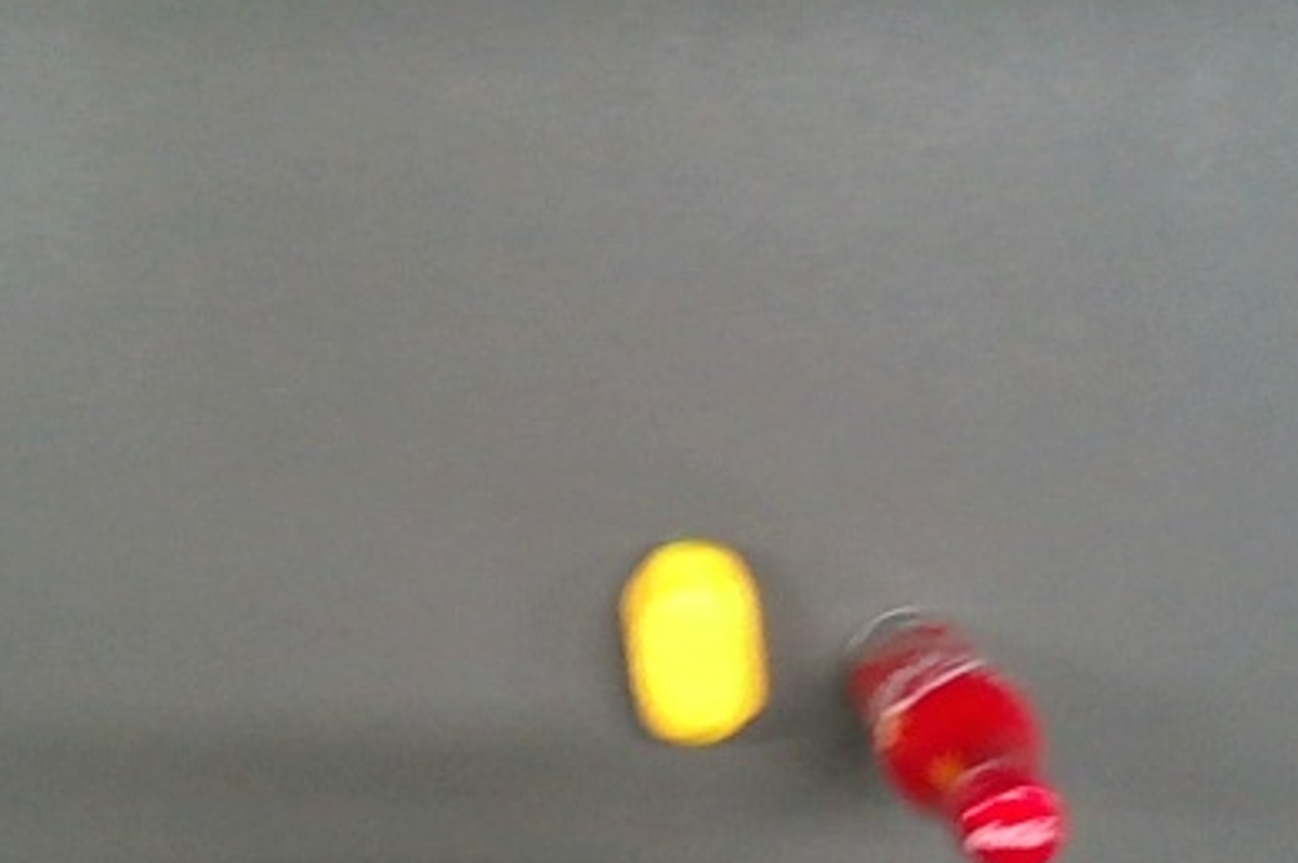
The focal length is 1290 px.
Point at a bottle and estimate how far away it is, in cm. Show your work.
Position in the image: (955, 737)
Edge pixels: (906, 796), (1015, 687)
Span in the image = √((1015 − 906)² + (796 − 687)²) = 154 px
True span ≈ 5.0 cm
Depth = focal length × true span / span in the image = 1290 × 5.0 / 154 = 41.9 cm
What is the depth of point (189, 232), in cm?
50.2
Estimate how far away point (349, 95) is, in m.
0.491
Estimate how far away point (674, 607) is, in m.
0.483
